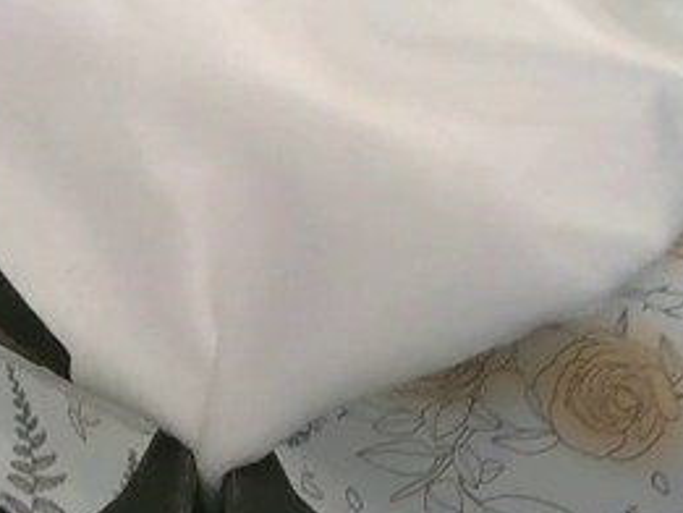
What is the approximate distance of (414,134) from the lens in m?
0.193

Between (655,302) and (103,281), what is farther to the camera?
(655,302)

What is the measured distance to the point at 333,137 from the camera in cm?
18.8

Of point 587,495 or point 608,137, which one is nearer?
point 608,137

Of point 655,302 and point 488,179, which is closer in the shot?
point 488,179

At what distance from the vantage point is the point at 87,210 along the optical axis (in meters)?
0.150

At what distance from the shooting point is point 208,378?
138 mm

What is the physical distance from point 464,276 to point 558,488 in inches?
2.68

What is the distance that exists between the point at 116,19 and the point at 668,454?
0.141m

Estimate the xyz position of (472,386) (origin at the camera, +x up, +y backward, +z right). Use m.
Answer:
(-0.028, -0.228, 0.028)

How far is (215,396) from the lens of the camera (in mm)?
136

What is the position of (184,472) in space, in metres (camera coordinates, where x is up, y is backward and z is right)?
(-0.024, -0.114, -0.018)

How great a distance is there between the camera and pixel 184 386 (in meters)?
0.138

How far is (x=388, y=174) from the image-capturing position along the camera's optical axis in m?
0.185

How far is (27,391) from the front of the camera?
0.262 metres

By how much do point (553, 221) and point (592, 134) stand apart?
0.021 meters

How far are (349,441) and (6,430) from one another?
9.5cm

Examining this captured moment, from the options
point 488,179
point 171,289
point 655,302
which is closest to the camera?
point 171,289

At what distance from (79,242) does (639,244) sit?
0.103 meters

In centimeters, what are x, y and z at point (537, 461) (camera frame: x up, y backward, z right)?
(-4.4, -22.3, 4.1)

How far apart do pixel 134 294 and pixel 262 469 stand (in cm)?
3.9

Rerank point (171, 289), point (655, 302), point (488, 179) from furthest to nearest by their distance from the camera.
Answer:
point (655, 302) → point (488, 179) → point (171, 289)

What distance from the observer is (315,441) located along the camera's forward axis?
238 mm
